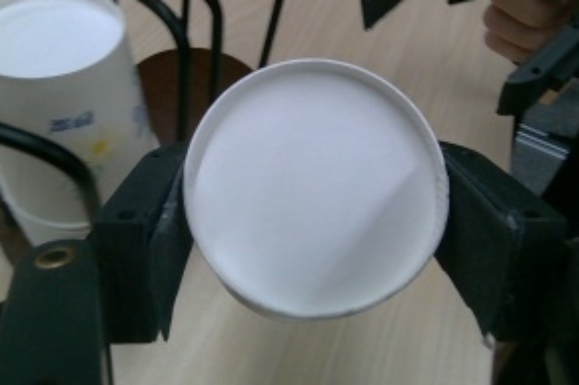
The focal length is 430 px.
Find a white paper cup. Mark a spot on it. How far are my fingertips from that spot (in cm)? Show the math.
Where the fingertips would meet: pixel (304, 174), depth ≈ 11.4 cm
White paper cup: pixel (316, 186), depth ≈ 8.4 cm
Ahead = object depth - fingertip depth = 8.4 - 11.4 = -3.0 cm
Right of the fingertips ≈ 0.0 cm
Down from the fingertips ≈ 0.0 cm
Distance = √(ahead² + right² + down²) = √((-3.0)² + 0.0² + 0.0²) = 3.0 cm
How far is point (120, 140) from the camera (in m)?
0.171
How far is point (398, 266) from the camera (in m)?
0.079
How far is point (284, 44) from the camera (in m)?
0.378
